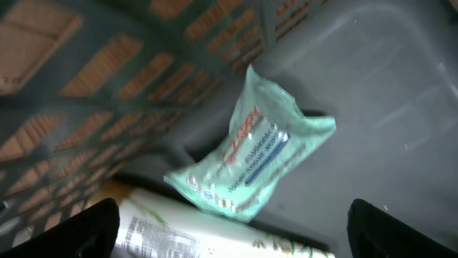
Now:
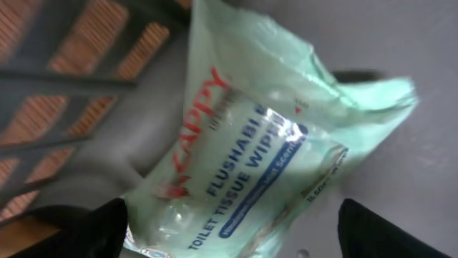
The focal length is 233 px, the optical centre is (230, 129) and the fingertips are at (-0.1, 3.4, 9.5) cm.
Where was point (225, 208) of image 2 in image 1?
[250, 170]
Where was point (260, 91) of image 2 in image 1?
[273, 117]
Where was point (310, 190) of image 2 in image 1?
[289, 163]
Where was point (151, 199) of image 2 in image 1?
[217, 163]
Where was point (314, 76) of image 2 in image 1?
[294, 112]
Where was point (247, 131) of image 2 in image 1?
[265, 135]
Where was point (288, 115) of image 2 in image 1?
[283, 129]
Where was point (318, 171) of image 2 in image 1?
[293, 155]
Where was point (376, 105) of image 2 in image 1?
[319, 128]
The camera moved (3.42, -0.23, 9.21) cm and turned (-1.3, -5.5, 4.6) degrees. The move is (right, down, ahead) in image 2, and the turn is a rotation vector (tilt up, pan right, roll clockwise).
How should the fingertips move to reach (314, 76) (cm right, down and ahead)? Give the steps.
Match in image 1: (294, 112)
Lens distortion: small
Without the rotation = (294, 112) rotated by (1.3, 5.5, -4.6) degrees = (317, 100)
Parallax in y = 100 − 76 = 24 px
Pixels from centre = 100 − 129 = -29 px
Depth = (focal length × move down − pixels from centre × move ahead) / parallax = (233 × (-0.23) − (-29) × 9.21) / 24 = (-53.59 − (-267.09)) / 24 = 213.5 / 24 = 8.9 cm
Right of the camera = (x − centre x) × depth / focal length = (314 − 230) × 8.9 / 233 = 3.2 cm
Down from the camera = (y − centre y) × depth / focal length = (76 − 129) × 8.9 / 233 = -2.0 cm
From the fingertips = (right, down, depth) − fingertips = (3.2, -2.0, 8.9) − (-0.1, 3.4, 9.5) = (3.3, -5.4, -0.6) cm
Would the fingertips close on that exact spot? no
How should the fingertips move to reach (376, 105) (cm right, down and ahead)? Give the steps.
Match in image 1: (319, 128)
Lens distortion: small
Without the rotation = (319, 128) rotated by (1.3, 5.5, -4.6) degrees = (345, 114)
Parallax in x = 345 − 376 = -31 px
Pixels from centre = 345 − 230 = 115 px
Depth = (focal length × move right − pixels from centre × move ahead) / parallax = (233 × 3.42 − 115 × 9.21) / (-31) = (796.86 − 1059.15) / (-31) = -262.29 / (-31) = 8.5 cm
Right of the camera = (x − centre x) × depth / focal length = (376 − 230) × 8.5 / 233 = 5.3 cm
Down from the camera = (y − centre y) × depth / focal length = (105 − 129) × 8.5 / 233 = -0.9 cm
From the fingertips = (right, down, depth) − fingertips = (5.3, -0.9, 8.5) − (-0.1, 3.4, 9.5) = (5.4, -4.3, -1.0) cm
Would the fingertips close on that exact spot? no
